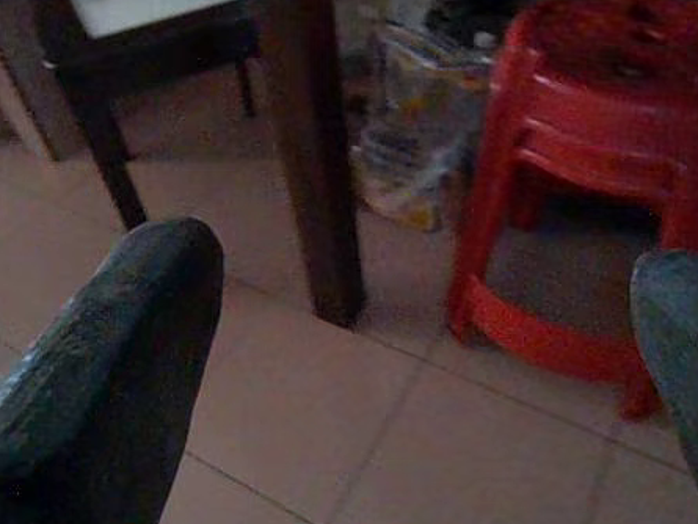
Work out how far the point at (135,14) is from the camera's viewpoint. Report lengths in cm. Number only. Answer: 91.5
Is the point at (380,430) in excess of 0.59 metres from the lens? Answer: yes
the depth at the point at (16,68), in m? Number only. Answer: 1.244
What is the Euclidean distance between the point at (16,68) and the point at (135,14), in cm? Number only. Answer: 46.5
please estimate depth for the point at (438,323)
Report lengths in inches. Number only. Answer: 39.6
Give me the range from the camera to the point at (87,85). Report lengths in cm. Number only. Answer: 85.4
